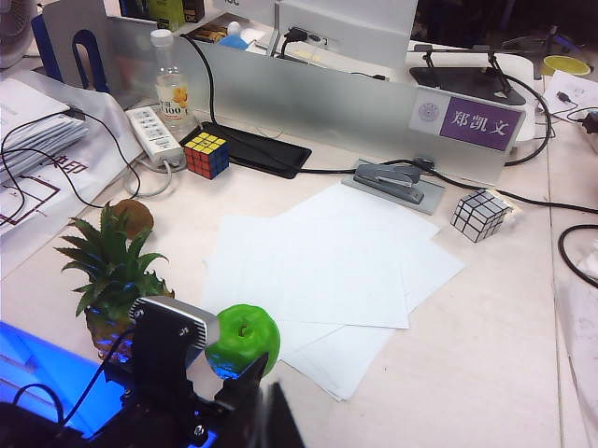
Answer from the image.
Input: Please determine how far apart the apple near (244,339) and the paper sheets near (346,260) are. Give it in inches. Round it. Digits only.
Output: 11
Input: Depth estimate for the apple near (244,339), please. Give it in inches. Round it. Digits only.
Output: 17
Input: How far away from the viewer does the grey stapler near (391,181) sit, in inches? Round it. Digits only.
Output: 31
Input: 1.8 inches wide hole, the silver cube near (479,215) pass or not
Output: Nope
